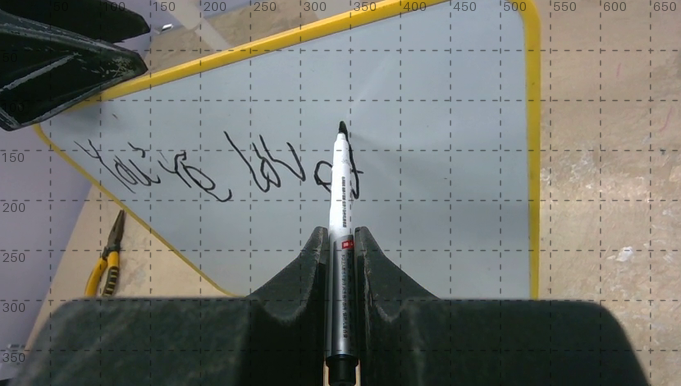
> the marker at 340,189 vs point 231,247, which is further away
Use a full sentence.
Comparing point 231,247 and the marker at 340,189, the more distant object is point 231,247.
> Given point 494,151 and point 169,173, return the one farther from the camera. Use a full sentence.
When point 494,151 and point 169,173 are compared by camera distance, the farther is point 169,173.
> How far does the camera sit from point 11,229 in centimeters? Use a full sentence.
The distance from the camera to point 11,229 comes out to 61.9 cm.
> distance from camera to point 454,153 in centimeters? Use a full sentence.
In this image, the depth of point 454,153 is roughly 19.5 cm.
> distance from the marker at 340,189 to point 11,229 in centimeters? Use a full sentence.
The distance from the marker at 340,189 to point 11,229 is 73.1 cm.
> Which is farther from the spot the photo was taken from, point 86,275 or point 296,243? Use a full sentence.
Between point 86,275 and point 296,243, the one lying at greater depth is point 86,275.
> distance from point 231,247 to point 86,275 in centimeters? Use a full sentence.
The distance of point 231,247 from point 86,275 is about 43.7 cm.
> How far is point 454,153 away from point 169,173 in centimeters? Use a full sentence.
distance from point 454,153 to point 169,173 is roughly 21.1 cm
